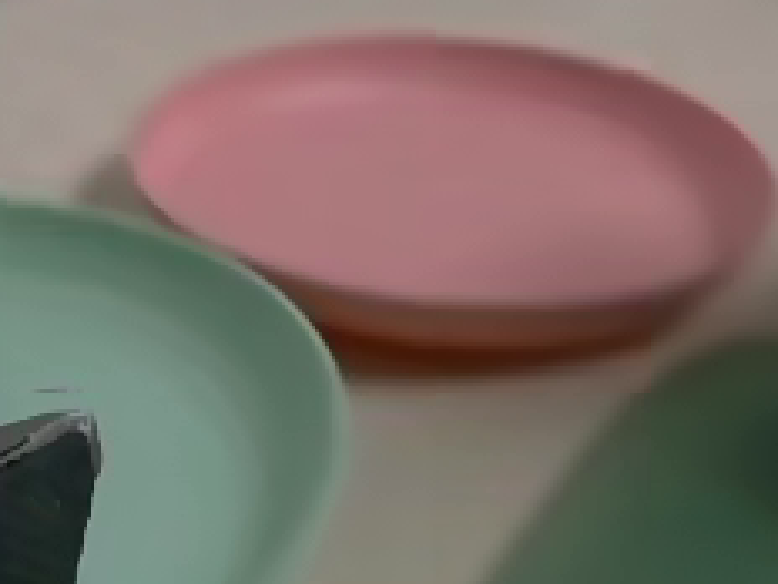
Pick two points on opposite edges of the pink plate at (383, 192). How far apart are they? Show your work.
Real span ≈ 18.0 cm
Opposite edges: (145, 192), (772, 192)
Span in the image = 772 - 145 = 627 px
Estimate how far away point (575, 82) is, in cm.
46.1
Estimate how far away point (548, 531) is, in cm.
27.2
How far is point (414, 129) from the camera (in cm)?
43.7
